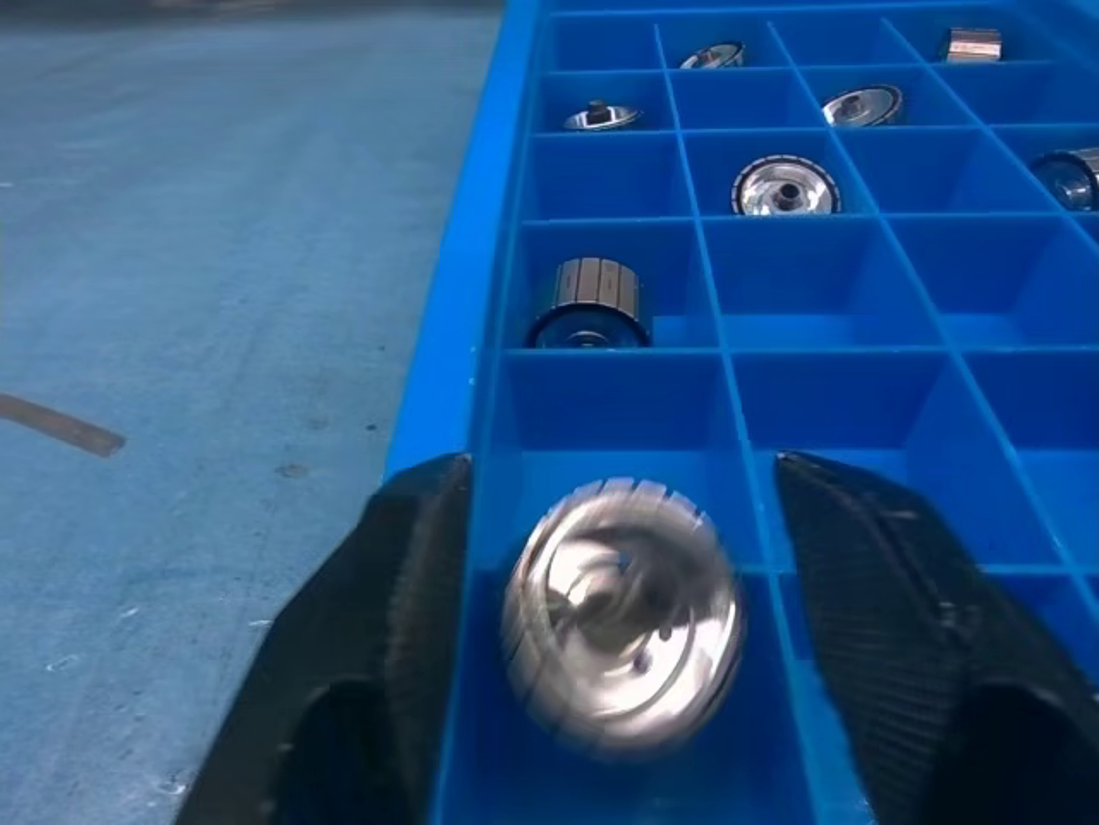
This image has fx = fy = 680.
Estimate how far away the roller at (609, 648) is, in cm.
11.0
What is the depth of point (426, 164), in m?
0.316
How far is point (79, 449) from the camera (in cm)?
20.1
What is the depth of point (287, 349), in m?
0.228
